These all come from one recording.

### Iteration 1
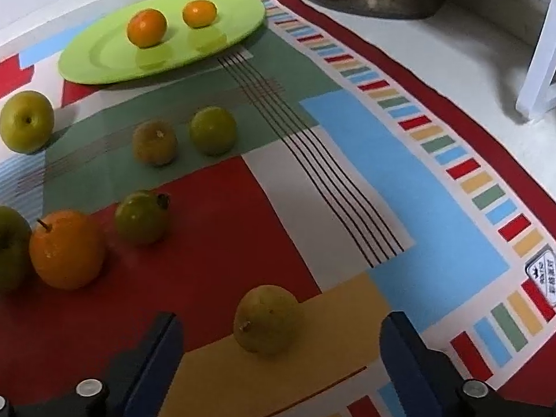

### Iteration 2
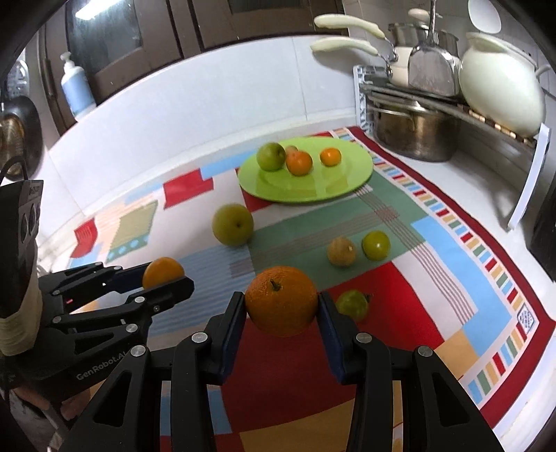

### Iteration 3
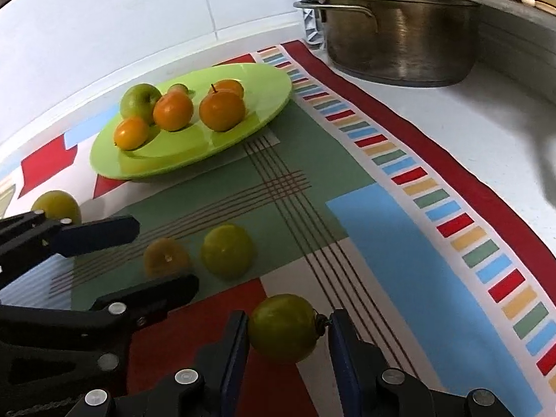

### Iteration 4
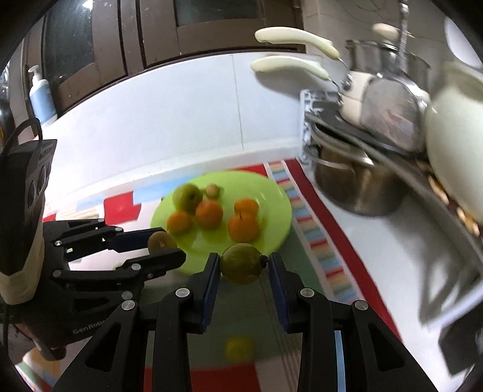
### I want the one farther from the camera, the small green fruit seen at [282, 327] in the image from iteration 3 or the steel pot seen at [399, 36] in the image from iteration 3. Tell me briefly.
The steel pot is farther.

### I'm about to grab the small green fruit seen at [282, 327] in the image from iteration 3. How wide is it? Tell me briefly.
The small green fruit seen at [282, 327] in the image from iteration 3: about 2.7 cm.

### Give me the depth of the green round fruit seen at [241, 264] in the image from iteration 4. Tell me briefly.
10.8 cm or so.

